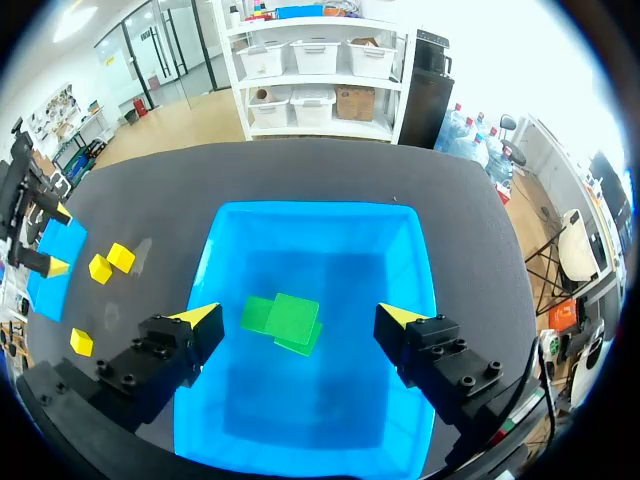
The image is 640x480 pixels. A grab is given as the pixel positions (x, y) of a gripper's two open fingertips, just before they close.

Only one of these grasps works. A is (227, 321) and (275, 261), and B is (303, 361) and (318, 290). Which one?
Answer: B

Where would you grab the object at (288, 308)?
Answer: [[272, 348], [286, 287]]

